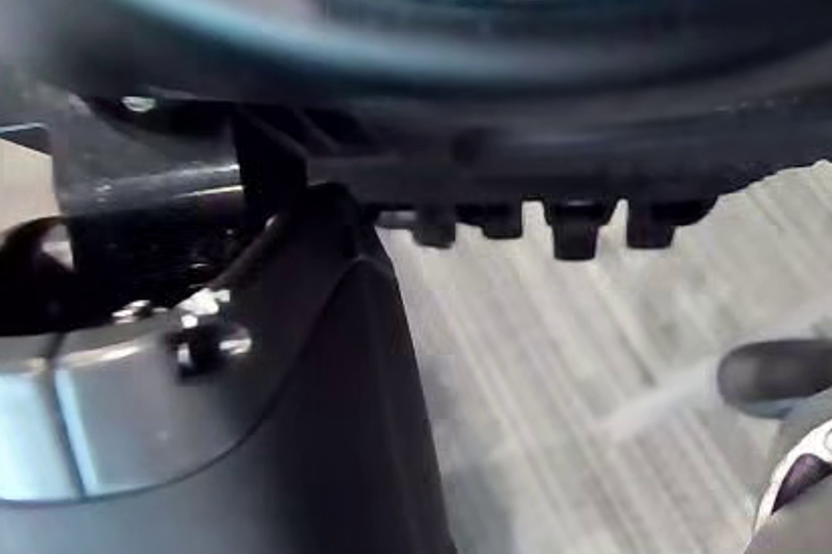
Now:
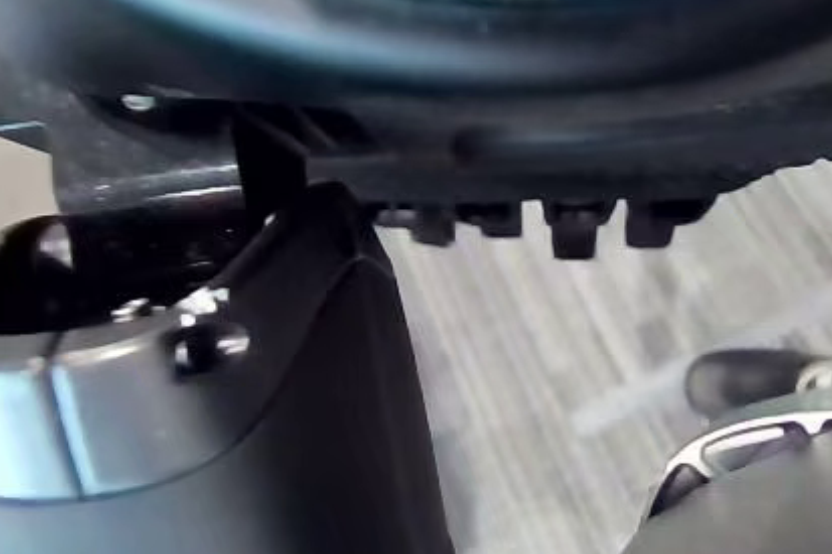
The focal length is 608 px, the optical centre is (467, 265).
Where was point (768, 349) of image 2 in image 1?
[799, 339]
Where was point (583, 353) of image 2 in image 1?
[610, 357]
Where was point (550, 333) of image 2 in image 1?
[576, 339]
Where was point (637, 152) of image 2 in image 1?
on the gripper
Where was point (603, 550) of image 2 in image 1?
out of view
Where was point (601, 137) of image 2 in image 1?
on the gripper
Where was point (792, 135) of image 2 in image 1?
on the gripper
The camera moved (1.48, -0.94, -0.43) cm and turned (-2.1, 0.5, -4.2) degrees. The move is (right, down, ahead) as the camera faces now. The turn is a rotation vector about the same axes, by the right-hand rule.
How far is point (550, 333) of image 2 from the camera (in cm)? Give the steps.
Same point in image 1: (576, 339)
Lens distortion: small
Corrected for the turn = (576, 339) rotated by (2.1, -0.5, 4.2) degrees = (565, 324)
Shift in x = 565 - 550 = 15 px
Pixels from centre = 565 - 467 = 98 px
Depth = (focal length * move right - pixels from centre * move ahead) / shift = (608 * 1.48 - 98 * (-0.43)) / 15 = (899.84 - (-42.14)) / 15 = 941.98 / 15 = 62.8 cm
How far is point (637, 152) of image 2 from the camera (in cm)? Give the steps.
Same point in image 1: it moves with the camera, so can't triangulate
Depth: about 6.8 cm
